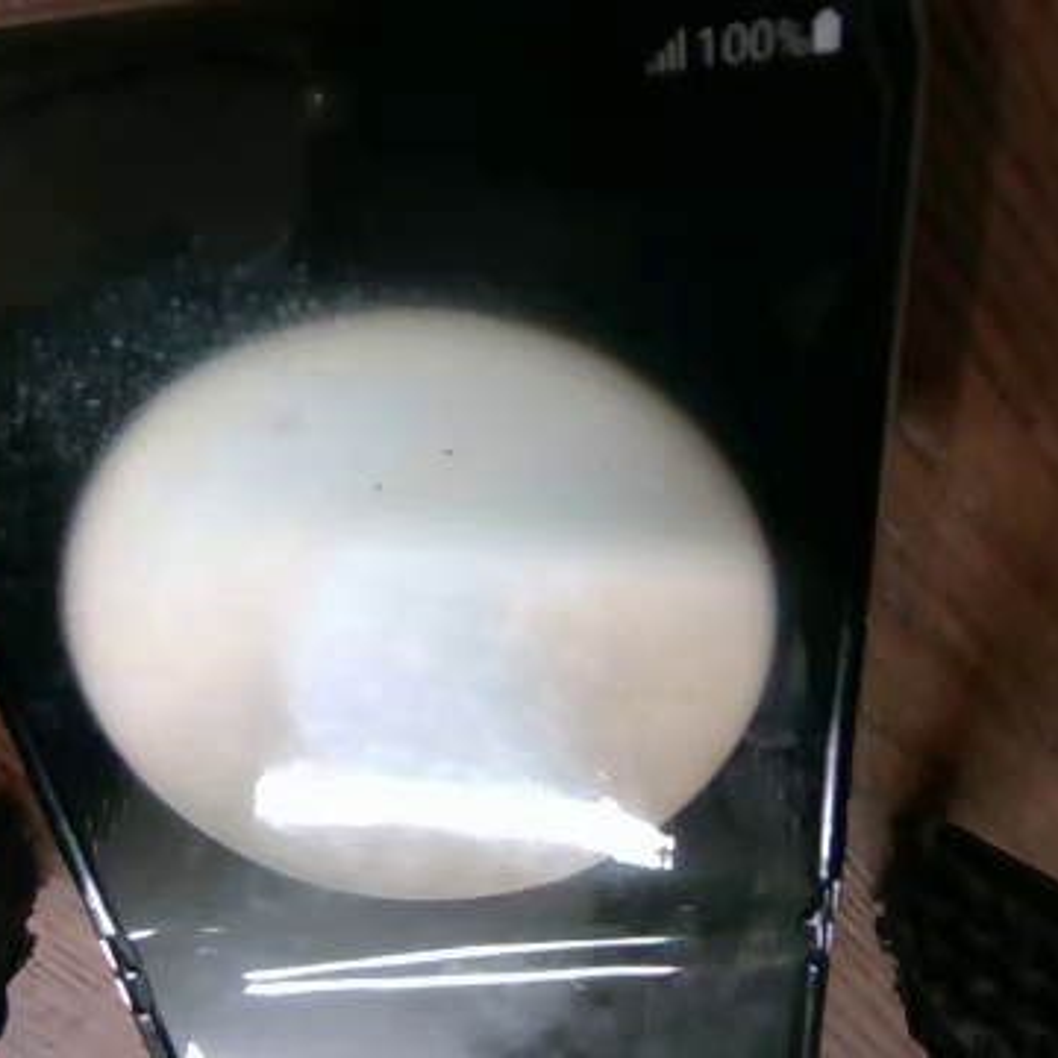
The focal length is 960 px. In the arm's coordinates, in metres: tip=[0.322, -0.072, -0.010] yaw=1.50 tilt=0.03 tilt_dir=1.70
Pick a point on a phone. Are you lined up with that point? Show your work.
Phone: at (107, 189)
Where the gripper would land: (469, 867)
Gap right in the image ≈ -0.025 m
Gap up in the image ≈ 0.064 m
Image right, in the arm's axes = (cos(yaw), sin(yaw)) = (cos(1.50), sin(1.50)) = (0.071, 0.997)
Image up, in the arm's axes = (-sin(yaw), cos(yaw)) = (-0.997, 0.071)
Move = gap right × image right + gap up × image up = -0.025 × (0.071, 0.997) + 0.064 × (-0.997, 0.071) = (-0.066, -0.020) m
New position = tip + move = (0.322, -0.072) + (-0.066, -0.020) = (0.256, -0.092) m
Length of the move = √((-0.066)² + (-0.020)²) = 0.069 m
Lined up (within 0.02 m)? 0.069 ≥ 0.02, so no
